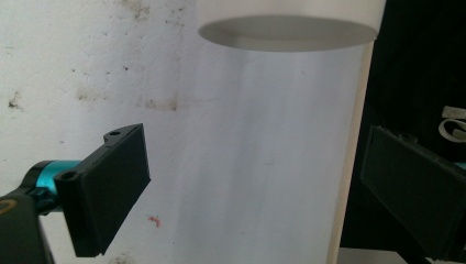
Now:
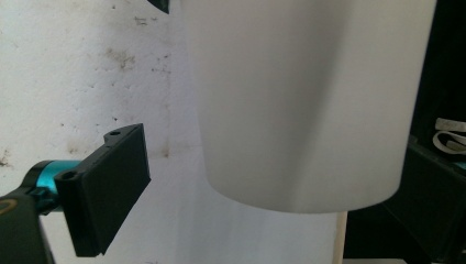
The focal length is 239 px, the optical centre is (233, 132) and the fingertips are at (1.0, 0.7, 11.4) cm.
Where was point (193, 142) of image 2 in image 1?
[202, 97]
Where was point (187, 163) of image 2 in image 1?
[194, 118]
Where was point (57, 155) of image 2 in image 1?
[67, 100]
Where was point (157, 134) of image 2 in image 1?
[167, 87]
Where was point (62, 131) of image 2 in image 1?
[72, 77]
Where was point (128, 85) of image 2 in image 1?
[141, 35]
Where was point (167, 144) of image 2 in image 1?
[176, 97]
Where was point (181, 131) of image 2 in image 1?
[191, 85]
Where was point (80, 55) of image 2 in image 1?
[96, 2]
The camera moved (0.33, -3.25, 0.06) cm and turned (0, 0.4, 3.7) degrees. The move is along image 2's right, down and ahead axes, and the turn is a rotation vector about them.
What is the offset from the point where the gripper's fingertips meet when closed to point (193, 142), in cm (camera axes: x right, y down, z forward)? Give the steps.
In image 1: (202, 97)
Lens distortion: small
Corrected for the turn = (202, 97) rotated by (0, -0.4, -3.7) degrees = (198, 99)
Parallax in y = 99 - 142 = -43 px
Pixels from centre = 99 - 132 = -33 px
Depth = (focal length × move down - pixels from centre × move ahead) / parallax = (239 × (-3.25) - (-33) × 0.06) / (-43) = (-776.75 - (-1.98)) / (-43) = -774.77 / (-43) = 18.0 cm
Right of the camera = (x - centre x) × depth / focal length = (193 - 233) × 18.0 / 239 = -3.0 cm
Down from the camera = (y - centre y) × depth / focal length = (142 - 132) × 18.0 / 239 = 0.8 cm
From the fingertips = (right, down, depth) - fingertips = (-3.0, 0.8, 18.0) - (1.0, 0.7, 11.4) = (-4.0, 0.1, 6.6) cm
Between the fingers? no
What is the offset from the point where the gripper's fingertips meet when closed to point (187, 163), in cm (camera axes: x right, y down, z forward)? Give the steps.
In image 1: (194, 118)
Lens distortion: small
Corrected for the turn = (194, 118) rotated by (0, -0.4, -3.7) degrees = (191, 121)
Parallax in y = 121 - 163 = -42 px
Pixels from centre = 121 - 132 = -11 px
Depth = (focal length × move down - pixels from centre × move ahead) / parallax = (239 × (-3.25) - (-11) × 0.06) / (-42) = (-776.75 - (-0.66)) / (-42) = -776.09 / (-42) = 18.5 cm
Right of the camera = (x - centre x) × depth / focal length = (187 - 233) × 18.5 / 239 = -3.6 cm
Down from the camera = (y - centre y) × depth / focal length = (163 - 132) × 18.5 / 239 = 2.4 cm
From the fingertips = (right, down, depth) - fingertips = (-3.6, 2.4, 18.5) - (1.0, 0.7, 11.4) = (-4.6, 1.7, 7.1) cm
Between the fingers? no
